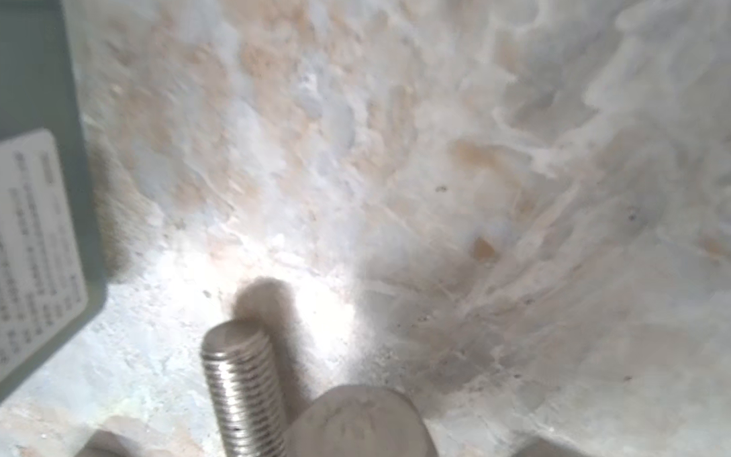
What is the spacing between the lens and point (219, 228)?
0.097 metres

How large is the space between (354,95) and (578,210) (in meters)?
0.045

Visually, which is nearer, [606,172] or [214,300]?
[606,172]

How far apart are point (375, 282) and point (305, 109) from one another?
0.035 m

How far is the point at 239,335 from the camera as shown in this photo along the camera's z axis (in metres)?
0.095

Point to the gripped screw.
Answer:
(361, 456)

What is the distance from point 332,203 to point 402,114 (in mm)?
21

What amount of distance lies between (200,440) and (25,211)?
0.075 m

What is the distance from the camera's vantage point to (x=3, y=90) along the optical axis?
0.071 meters

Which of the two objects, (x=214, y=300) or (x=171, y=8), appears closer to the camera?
(x=171, y=8)

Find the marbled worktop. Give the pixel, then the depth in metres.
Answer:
[510,105], 0.078 metres

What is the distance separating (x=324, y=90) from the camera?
0.083m

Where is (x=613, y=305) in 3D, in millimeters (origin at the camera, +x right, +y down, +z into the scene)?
(48, 14, 87)

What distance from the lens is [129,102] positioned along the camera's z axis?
0.091 metres

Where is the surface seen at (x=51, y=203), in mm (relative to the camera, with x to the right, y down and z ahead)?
(-57, -4, 82)

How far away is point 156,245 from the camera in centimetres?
10.2

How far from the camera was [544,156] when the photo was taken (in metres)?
0.080

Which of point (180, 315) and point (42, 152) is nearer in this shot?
point (42, 152)

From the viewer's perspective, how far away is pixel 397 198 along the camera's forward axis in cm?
8.8
